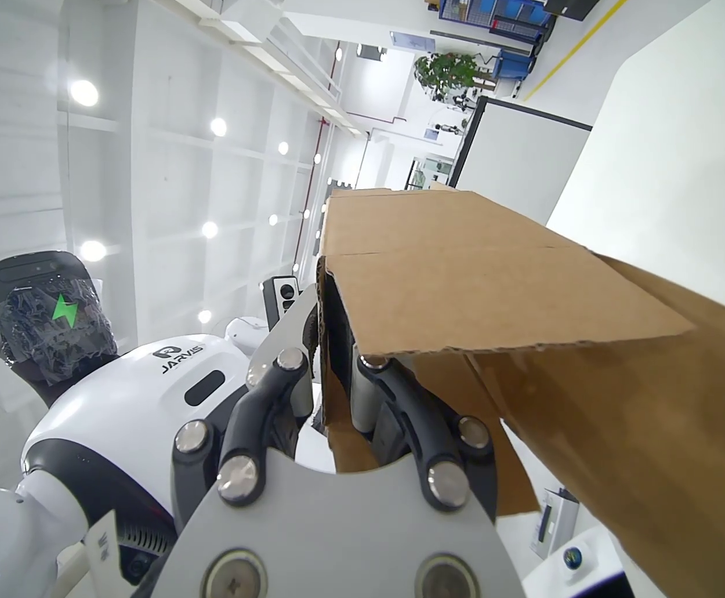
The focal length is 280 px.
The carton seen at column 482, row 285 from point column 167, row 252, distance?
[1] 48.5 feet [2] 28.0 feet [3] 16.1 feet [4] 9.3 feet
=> 3
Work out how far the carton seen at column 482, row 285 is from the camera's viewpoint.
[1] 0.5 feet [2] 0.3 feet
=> 2
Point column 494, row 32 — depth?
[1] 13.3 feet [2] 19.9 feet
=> 1
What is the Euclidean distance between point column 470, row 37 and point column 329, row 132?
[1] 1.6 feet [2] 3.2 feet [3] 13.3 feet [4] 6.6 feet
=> 3
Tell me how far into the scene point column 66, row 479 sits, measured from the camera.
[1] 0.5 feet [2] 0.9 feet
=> 2
